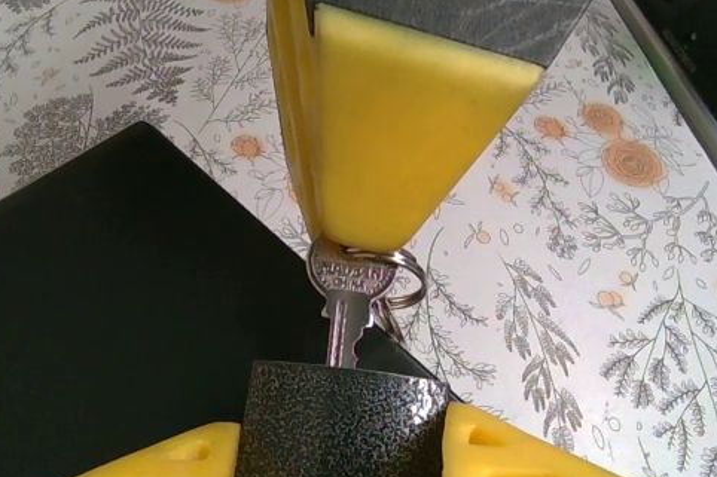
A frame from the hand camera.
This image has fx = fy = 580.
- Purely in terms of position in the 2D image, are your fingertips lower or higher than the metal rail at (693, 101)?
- The fingertips are lower in the 2D image.
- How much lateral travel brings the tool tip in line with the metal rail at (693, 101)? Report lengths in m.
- Close to 0.260 m right.
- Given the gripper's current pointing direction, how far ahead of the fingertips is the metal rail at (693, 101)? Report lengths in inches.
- About 13.2 in along the axis.
